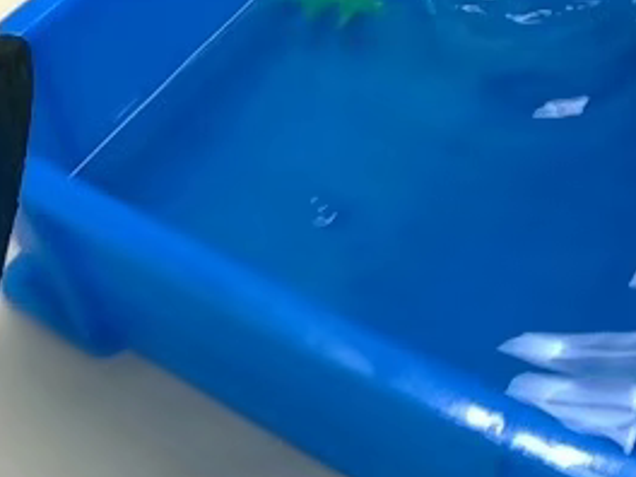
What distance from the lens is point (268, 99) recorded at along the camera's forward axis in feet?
0.942

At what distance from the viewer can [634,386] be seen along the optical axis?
0.748ft

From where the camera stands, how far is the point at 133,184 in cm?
26.6

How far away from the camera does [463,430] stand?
165mm

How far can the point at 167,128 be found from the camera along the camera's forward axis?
0.918ft

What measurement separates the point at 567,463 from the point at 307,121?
14.8 centimetres

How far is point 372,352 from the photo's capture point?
0.173 m

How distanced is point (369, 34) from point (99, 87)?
0.299ft

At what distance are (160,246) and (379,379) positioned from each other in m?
0.052

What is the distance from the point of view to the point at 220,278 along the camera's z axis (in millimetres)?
184

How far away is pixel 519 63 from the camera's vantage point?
290 millimetres

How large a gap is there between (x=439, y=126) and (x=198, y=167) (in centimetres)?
7.1

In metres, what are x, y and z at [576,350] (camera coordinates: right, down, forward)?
(0.061, 0.026, 0.233)

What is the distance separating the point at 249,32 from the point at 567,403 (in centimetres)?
15.5

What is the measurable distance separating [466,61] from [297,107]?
56 millimetres

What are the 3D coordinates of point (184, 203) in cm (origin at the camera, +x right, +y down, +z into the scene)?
(-3.8, -1.0, 26.2)

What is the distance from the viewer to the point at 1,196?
3.33 inches

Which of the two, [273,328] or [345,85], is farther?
[345,85]

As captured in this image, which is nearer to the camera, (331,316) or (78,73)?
(331,316)

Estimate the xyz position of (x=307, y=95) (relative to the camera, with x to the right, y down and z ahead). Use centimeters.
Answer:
(-0.4, -4.4, 28.8)

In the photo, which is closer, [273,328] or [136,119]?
[273,328]
